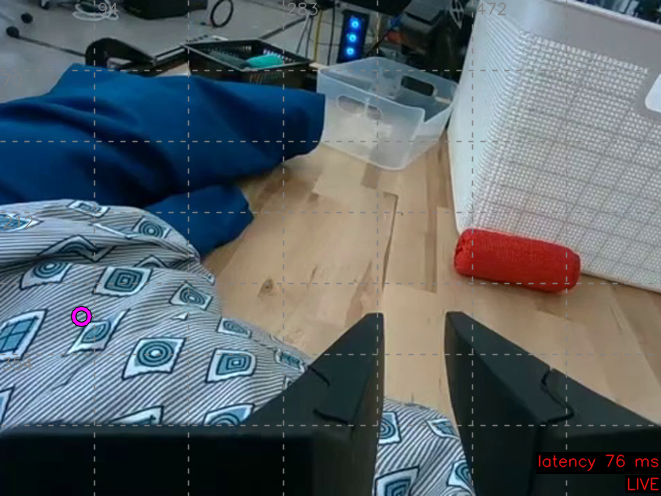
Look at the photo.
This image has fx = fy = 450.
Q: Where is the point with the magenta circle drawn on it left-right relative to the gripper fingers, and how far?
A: left 12.1cm
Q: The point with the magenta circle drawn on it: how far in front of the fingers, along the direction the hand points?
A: 5.2cm
